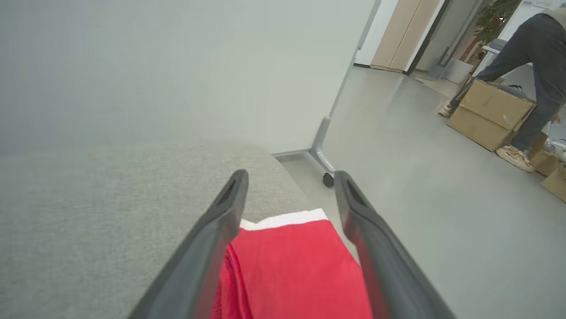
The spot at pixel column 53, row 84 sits 43 centimeters from the camera.
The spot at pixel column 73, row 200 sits 21 centimeters from the camera.
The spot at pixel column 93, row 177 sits 24 centimeters from the camera.
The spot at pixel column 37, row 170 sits 22 centimeters from the camera.
